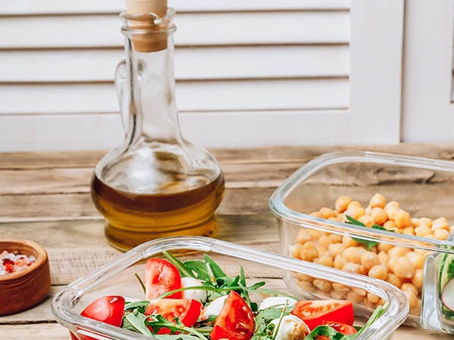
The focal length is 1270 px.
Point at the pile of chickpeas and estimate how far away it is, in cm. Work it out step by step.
Position in the image: (372, 257)
Edge pixels: (290, 250), (449, 233)
Span in pixels = sqrt((449 - 290)**2 + (250 - 233)**2) = 160 px
Real span ~ 10.0 cm
Distance from the camera = focal length * real span / span in pixels = 1270 * 10.0 / 160 = 79.4 cm
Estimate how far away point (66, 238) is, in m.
0.928
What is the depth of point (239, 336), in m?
0.688
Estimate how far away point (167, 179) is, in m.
0.877
